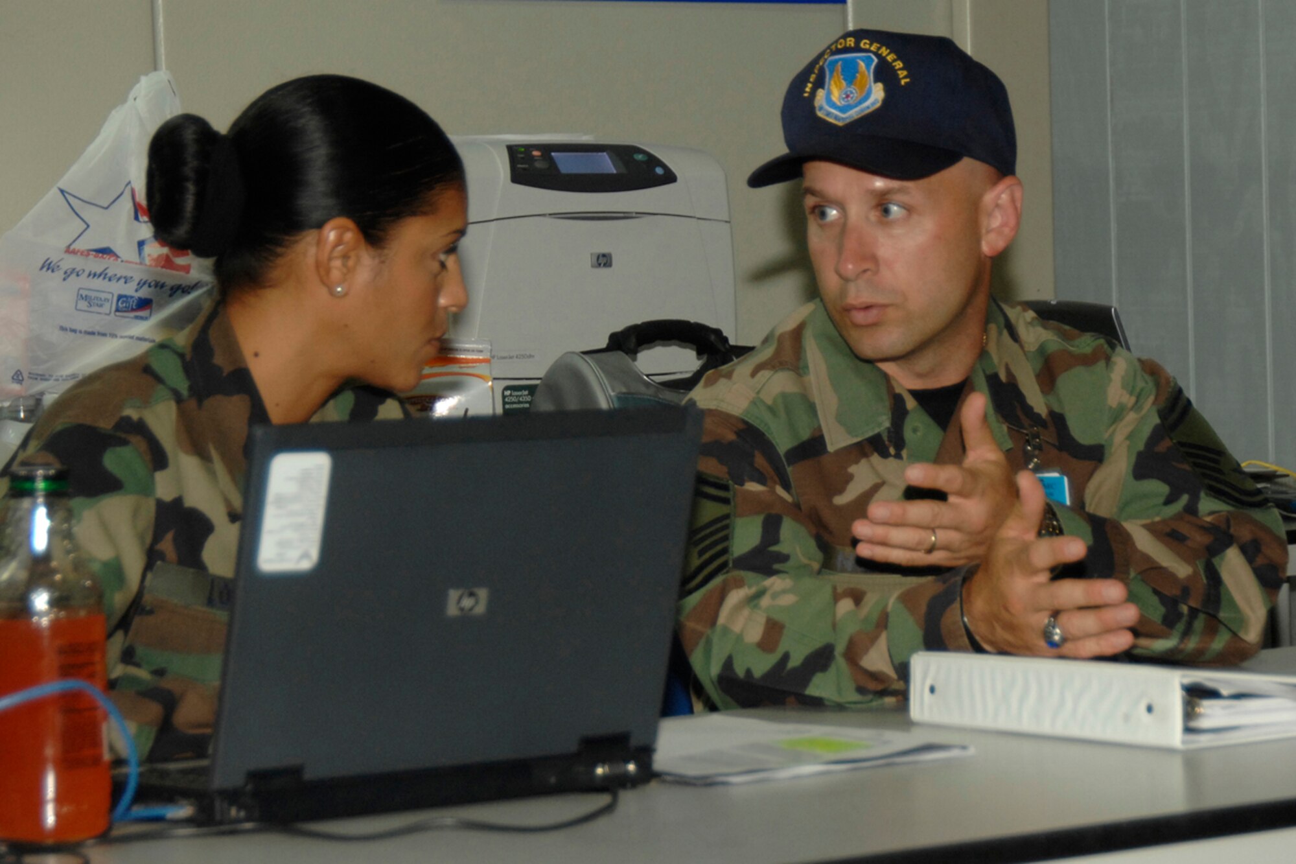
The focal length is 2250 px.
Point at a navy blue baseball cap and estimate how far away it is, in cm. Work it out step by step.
Pixel: (894, 111)
Endpoints: (783, 113), (1008, 105)
Size in the image = sqrt((1008 - 783)**2 + (113 - 105)**2) = 225 px
True size ~ 21.4 cm
Distance from the camera = focal length * true size / size in the image = 2250 * 21.4 / 225 = 214.0 cm
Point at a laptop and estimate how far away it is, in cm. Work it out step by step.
Pixel: (448, 610)
Endpoints: (141, 785), (693, 474)
Size in the image = sqrt((693 - 141)**2 + (785 - 474)**2) = 634 px
True size ~ 42.4 cm
Distance from the camera = focal length * true size / size in the image = 2250 * 42.4 / 634 = 150.5 cm
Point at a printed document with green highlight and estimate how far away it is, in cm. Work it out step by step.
Pixel: (777, 750)
Endpoints: (656, 752), (969, 747)
Size in the image = sqrt((969 - 656)**2 + (752 - 747)**2) = 313 px
True size ~ 23.5 cm
Distance from the camera = focal length * true size / size in the image = 2250 * 23.5 / 313 = 168.9 cm
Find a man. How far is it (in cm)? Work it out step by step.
Pixel: (943, 430)
Endpoints: (809, 67), (1026, 653)
Size in the image = sqrt((1026 - 809)**2 + (653 - 67)**2) = 625 px
True size ~ 58.8 cm
Distance from the camera = focal length * true size / size in the image = 2250 * 58.8 / 625 = 211.7 cm
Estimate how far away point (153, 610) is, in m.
1.910
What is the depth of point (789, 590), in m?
1.913
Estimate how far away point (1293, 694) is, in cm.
172.7
